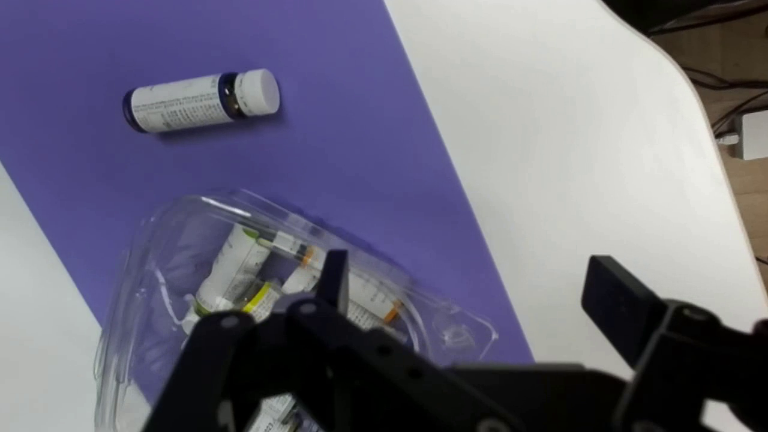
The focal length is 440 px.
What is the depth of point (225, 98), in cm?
21.7
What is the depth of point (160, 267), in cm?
22.4
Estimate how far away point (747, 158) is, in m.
0.903
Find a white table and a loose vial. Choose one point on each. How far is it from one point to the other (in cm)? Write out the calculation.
White table: pixel (510, 119), depth ≈ 21.7 cm
Loose vial: pixel (186, 102), depth ≈ 22.1 cm
Gap across the image ≈ 16.1 cm
Depth gap = 22.1 - 21.7 = 0.4 cm
Distance = √(gap across the image² + depth gap²) = √(16.1² + 0.4²) = 16.1 cm
